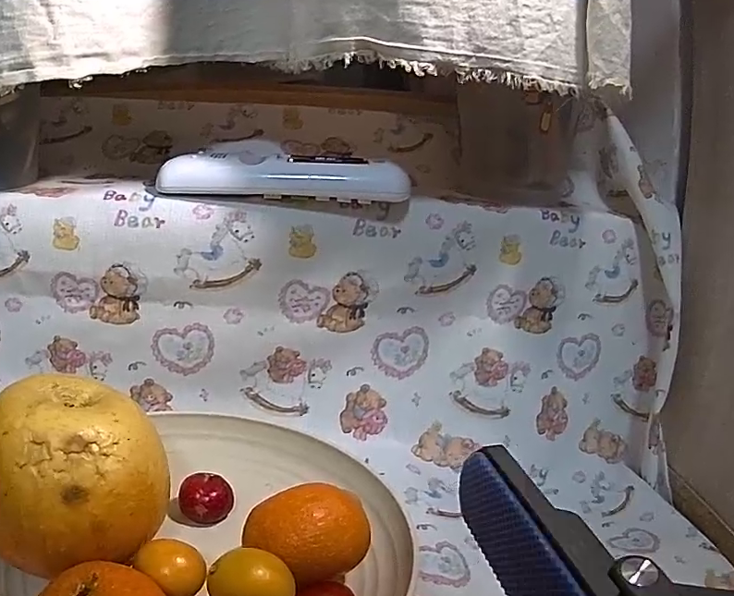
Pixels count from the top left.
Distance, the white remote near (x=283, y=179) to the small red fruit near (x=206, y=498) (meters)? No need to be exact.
0.17 meters
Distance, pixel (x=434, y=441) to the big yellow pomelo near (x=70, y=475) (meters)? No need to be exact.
0.24 meters
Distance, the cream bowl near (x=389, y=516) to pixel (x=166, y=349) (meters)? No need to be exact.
0.16 meters
